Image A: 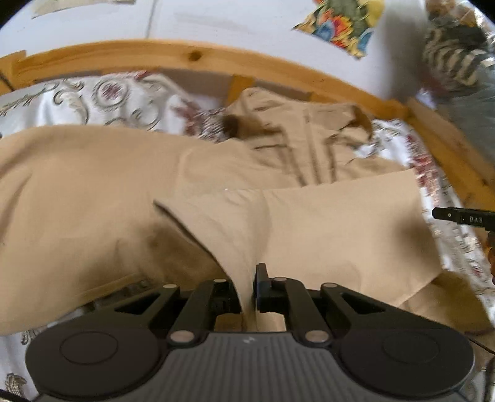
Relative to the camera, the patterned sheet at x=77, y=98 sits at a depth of 24 cm.
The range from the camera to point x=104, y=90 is 27 cm.
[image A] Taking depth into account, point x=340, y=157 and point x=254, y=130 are 16 cm apart.
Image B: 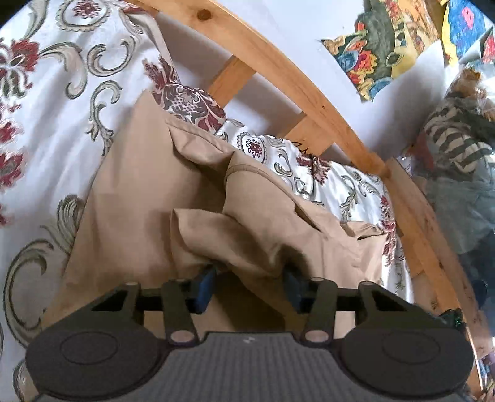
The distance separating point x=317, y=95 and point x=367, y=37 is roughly 22 cm.
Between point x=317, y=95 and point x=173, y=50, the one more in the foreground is point x=173, y=50.
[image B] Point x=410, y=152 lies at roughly 64 cm from the camera.
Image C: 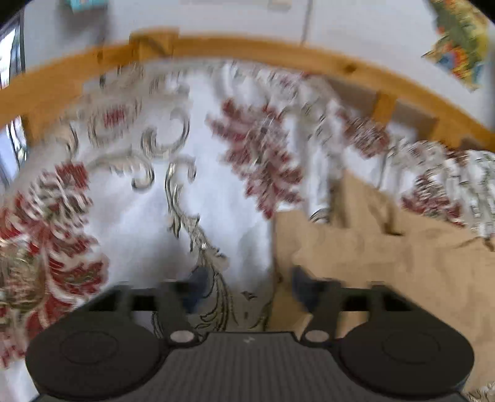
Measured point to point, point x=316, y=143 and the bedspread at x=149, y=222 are 29 cm apart.
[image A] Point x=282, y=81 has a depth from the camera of 46 cm.
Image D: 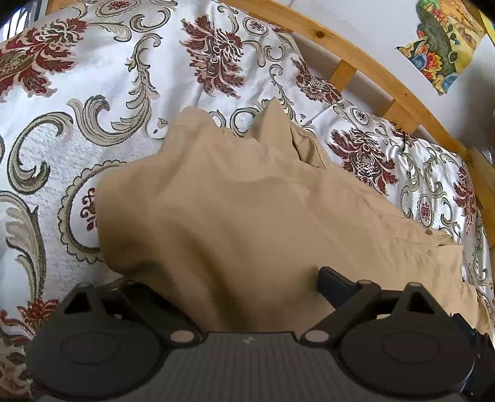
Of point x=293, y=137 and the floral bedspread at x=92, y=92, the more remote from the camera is point x=293, y=137.
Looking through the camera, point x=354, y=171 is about 36 cm away.
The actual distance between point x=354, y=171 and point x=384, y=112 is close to 35 cm.
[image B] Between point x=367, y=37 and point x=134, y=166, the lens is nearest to point x=134, y=166.
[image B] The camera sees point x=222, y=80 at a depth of 33 cm.
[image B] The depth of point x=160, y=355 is 5 cm.
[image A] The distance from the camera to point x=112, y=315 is 6 cm.
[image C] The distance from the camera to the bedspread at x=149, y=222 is 18 cm.
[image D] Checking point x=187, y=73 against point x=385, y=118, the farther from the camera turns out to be point x=385, y=118.
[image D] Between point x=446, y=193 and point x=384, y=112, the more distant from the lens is point x=384, y=112.
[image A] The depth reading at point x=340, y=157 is 38 cm.
